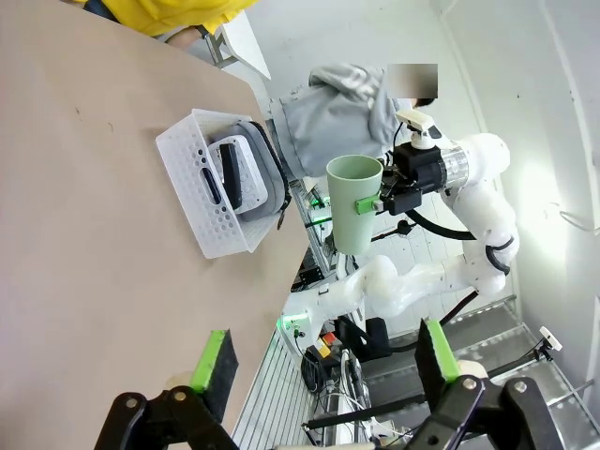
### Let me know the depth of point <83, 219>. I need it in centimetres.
28.2 centimetres.

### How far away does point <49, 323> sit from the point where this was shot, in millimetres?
209 millimetres.

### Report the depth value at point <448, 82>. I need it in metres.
3.056 metres.

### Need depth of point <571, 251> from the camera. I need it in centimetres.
217.8 centimetres.

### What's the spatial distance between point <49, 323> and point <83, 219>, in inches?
4.4 inches.

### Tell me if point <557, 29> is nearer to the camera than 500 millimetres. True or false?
False.

